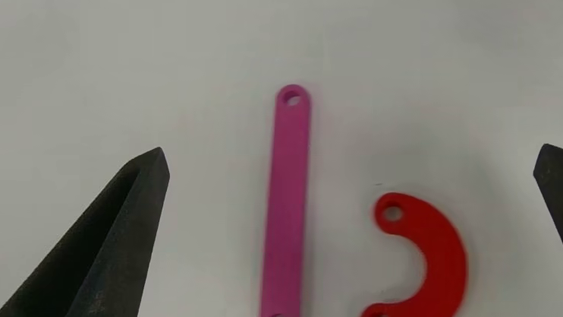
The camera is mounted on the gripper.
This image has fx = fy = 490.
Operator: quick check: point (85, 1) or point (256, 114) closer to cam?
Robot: Point (256, 114)
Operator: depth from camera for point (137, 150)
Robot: 28.3 cm
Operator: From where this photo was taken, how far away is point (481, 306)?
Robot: 20.2 cm
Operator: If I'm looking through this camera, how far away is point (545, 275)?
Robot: 20.0 cm
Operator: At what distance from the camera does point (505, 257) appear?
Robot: 20.8 cm
